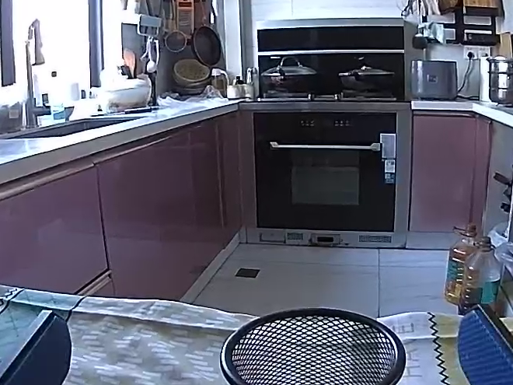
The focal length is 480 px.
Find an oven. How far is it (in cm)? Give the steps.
Location: (329, 165)
Edges: (254, 172), (408, 175)
Span in the image = √((408 - 254)² + (175 - 172)²) = 154 px
Real span ≈ 80.3 cm
Depth = focal length · real span / span in the image = 480 · 80.3 / 154 = 250.3 cm
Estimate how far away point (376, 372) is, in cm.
22.7
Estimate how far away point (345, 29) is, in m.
2.638
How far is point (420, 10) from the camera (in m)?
2.599
